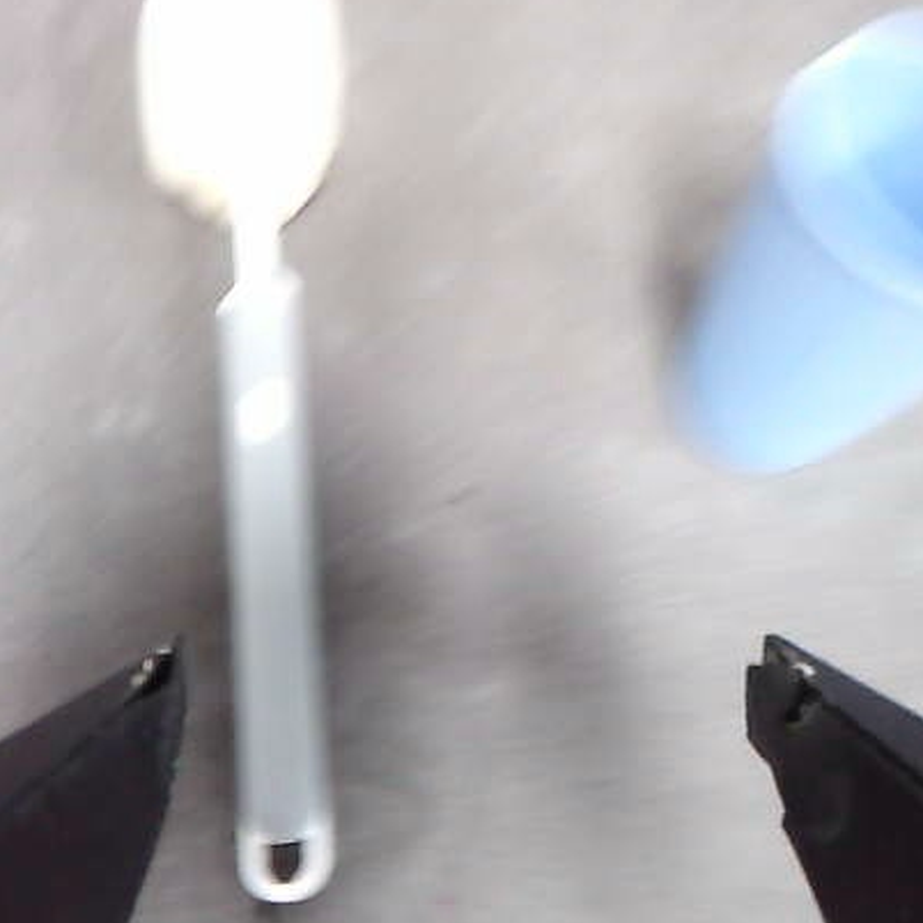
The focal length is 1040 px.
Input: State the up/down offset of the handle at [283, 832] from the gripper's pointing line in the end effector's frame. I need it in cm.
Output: 9.8 centimeters down
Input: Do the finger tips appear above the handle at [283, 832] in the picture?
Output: yes
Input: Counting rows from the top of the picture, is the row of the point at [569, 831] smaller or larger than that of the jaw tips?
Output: larger
